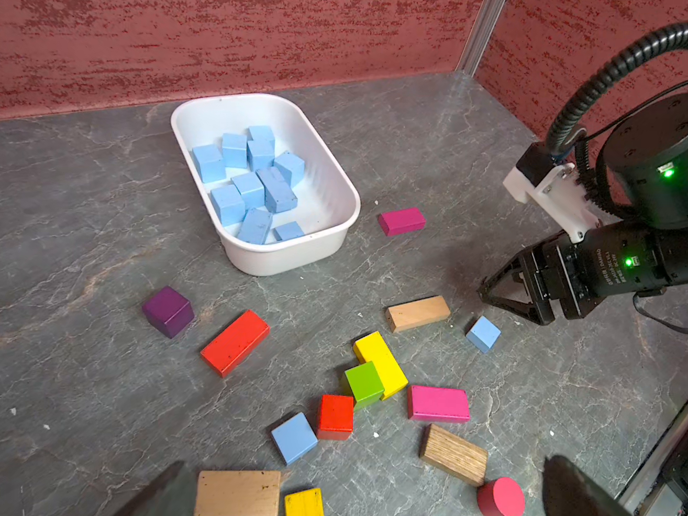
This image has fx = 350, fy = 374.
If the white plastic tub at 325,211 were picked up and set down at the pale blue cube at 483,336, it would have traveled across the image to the right.
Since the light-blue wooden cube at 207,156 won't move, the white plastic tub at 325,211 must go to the left in the image to meet it.
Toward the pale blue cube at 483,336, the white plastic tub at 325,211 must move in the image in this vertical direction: down.
